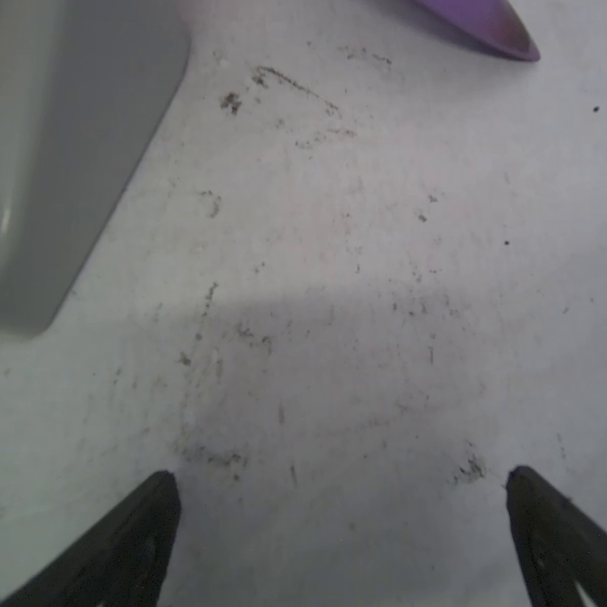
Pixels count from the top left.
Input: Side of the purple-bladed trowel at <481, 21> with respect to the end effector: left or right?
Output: right
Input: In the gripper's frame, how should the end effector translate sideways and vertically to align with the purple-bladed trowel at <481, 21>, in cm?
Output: 5.6 to the right, then 11.7 up
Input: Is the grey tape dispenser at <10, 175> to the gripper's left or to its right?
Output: left
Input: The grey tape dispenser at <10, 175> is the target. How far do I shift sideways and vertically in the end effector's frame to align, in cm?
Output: 7.8 to the left, then 7.5 up
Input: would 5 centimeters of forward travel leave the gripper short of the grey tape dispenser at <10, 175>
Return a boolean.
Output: false
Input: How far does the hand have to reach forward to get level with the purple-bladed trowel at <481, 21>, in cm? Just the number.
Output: 10.6
